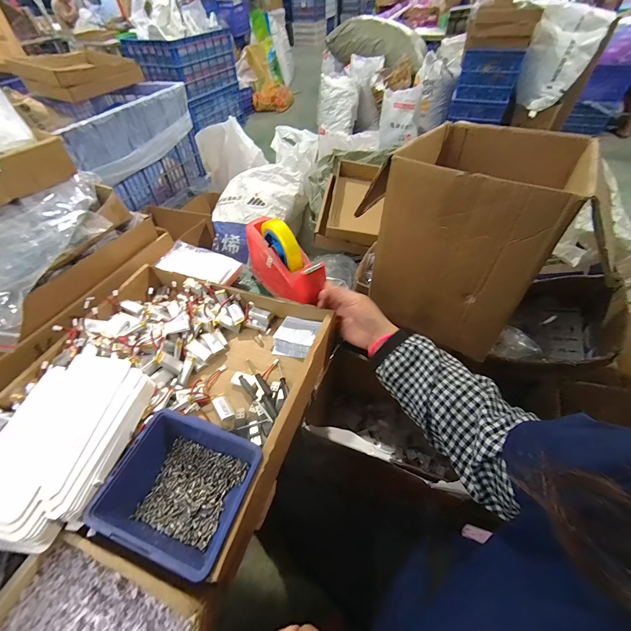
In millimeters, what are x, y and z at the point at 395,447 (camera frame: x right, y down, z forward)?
(259, 429, 974)

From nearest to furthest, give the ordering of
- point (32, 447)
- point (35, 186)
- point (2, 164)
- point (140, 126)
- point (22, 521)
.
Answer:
point (22, 521)
point (32, 447)
point (2, 164)
point (35, 186)
point (140, 126)

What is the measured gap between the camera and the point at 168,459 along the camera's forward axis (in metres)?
0.36

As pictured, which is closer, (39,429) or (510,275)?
(39,429)

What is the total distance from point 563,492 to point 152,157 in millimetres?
1666

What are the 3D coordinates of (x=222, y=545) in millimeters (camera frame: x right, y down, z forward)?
(-87, 215, 280)

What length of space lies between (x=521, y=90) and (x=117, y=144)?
8.285 ft

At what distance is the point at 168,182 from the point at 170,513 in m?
1.53

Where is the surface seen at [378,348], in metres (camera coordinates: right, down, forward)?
(0.091, 0.048, 0.437)

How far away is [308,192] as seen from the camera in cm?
141.8

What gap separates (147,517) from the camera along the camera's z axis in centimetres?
33.1

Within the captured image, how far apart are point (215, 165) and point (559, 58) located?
2.16 meters

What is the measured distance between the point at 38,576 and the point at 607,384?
105.1cm

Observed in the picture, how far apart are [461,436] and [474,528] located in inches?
9.28

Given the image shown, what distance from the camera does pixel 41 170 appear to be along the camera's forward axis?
46.6cm

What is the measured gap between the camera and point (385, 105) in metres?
2.33

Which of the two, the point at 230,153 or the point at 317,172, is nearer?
the point at 317,172

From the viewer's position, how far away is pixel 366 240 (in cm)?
98.8

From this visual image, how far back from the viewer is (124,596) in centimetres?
28.6

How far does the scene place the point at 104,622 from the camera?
276 millimetres

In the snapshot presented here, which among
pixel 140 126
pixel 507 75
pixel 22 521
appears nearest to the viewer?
pixel 22 521

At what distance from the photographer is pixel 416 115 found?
2.31 metres

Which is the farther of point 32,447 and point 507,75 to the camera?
point 507,75
